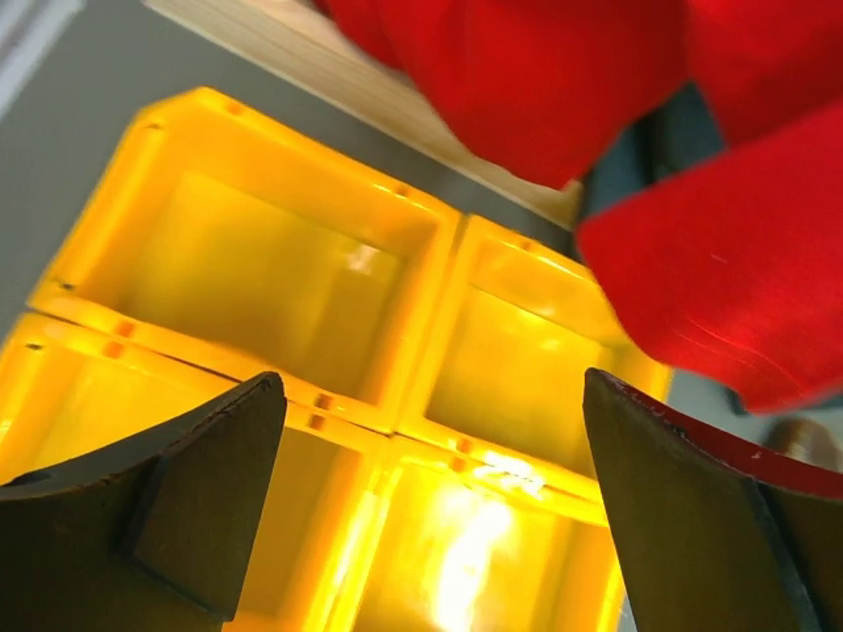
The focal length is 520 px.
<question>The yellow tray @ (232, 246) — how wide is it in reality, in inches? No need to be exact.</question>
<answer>roughly 5 in</answer>
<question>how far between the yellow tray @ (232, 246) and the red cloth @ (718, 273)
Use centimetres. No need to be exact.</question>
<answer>Approximately 26 cm.</answer>
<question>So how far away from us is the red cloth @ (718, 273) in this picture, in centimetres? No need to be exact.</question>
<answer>13 cm.</answer>
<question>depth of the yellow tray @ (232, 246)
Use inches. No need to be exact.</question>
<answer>Approximately 12 in.</answer>
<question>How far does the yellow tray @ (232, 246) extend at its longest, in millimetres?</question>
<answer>close to 177 mm</answer>
